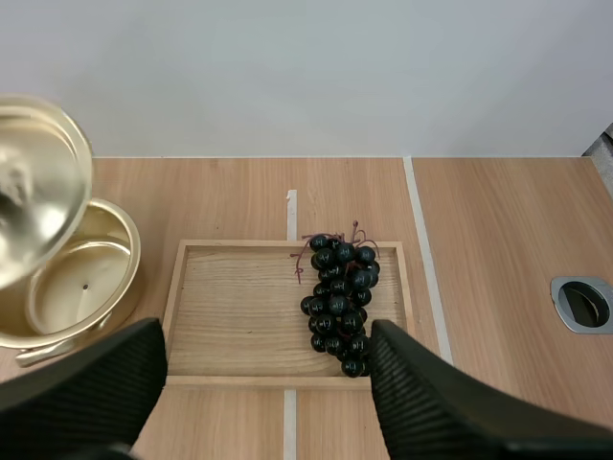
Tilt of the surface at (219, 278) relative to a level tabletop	0 degrees
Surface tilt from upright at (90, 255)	83 degrees
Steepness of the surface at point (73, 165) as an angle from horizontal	17 degrees
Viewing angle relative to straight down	31 degrees
